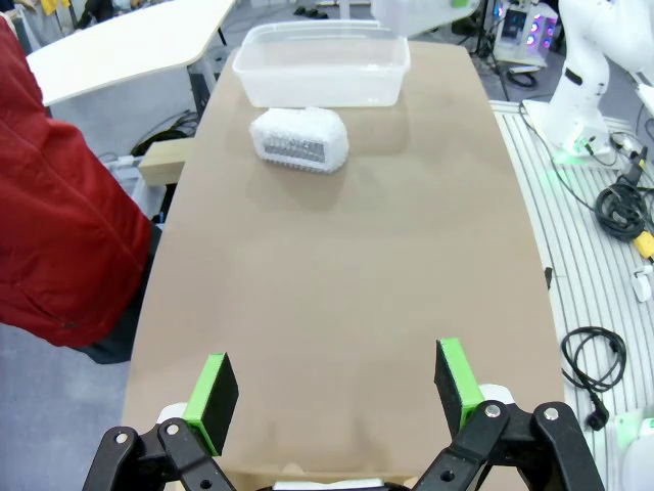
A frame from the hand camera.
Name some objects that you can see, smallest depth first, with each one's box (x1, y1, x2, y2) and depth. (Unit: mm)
1. black power cable: [561, 326, 627, 431], 467 mm
2. bubble wrapped package: [250, 107, 348, 173], 548 mm
3. white table: [492, 101, 654, 490], 633 mm
4. clear plastic container: [234, 20, 410, 107], 772 mm
5. white table: [28, 0, 234, 106], 952 mm
6. black power cable: [506, 70, 538, 89], 2152 mm

